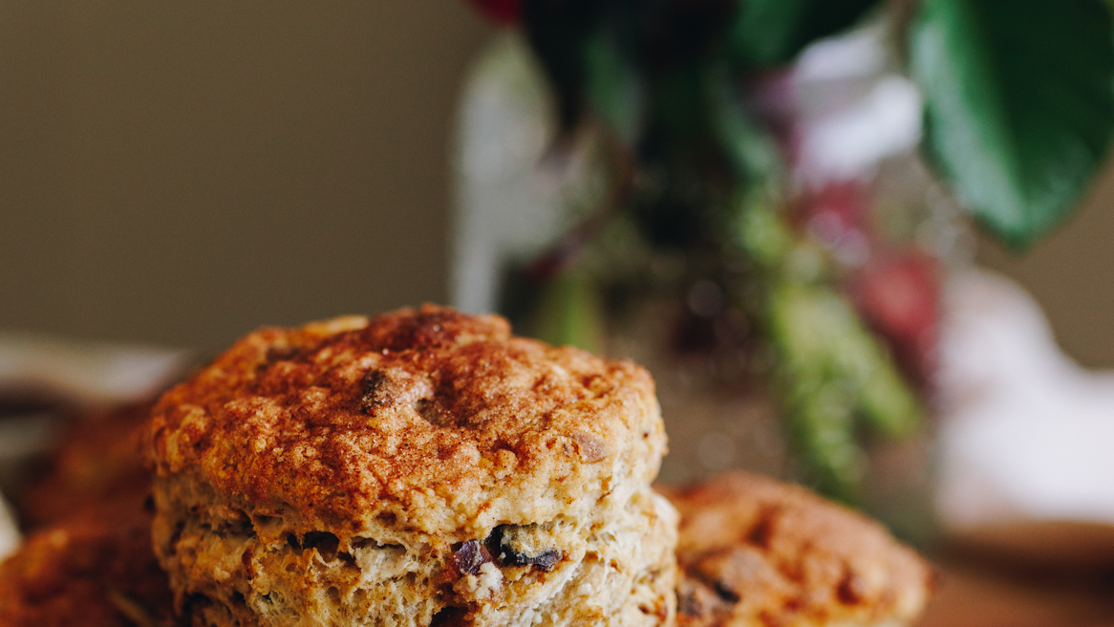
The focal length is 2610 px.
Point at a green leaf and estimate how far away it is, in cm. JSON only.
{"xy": [1013, 58], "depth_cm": 45.2}
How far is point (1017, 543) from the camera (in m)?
0.56
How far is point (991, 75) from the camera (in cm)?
45.2
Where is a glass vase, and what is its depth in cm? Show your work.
Position in the image: (741, 286)
Edge pixels: (459, 144), (932, 362)
Span in the image = sqrt((932 - 459)^2 + (362 - 144)^2) = 521 px
Real span ≈ 10.6 cm
Depth = focal length * real span / span in the image = 2610 * 10.6 / 521 = 53.1 cm
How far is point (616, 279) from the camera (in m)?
0.52
